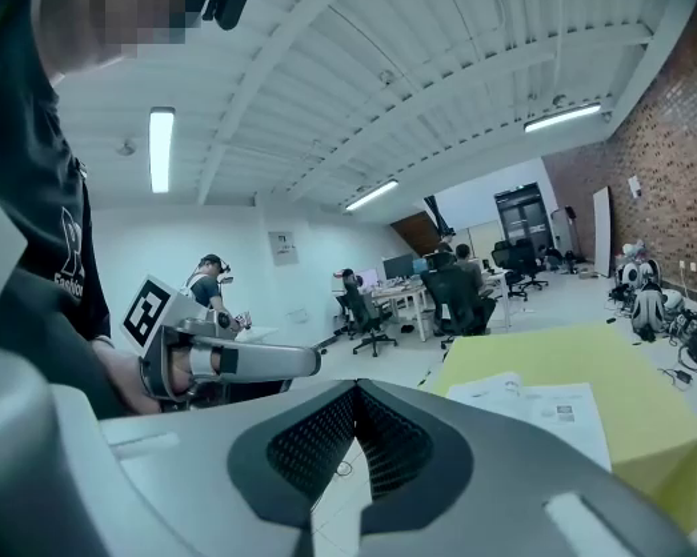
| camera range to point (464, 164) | 319 centimeters |
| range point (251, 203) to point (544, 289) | 577 centimeters |
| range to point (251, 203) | 328 centimeters |
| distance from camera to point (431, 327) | 281 centimeters |
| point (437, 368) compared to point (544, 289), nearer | point (437, 368) |
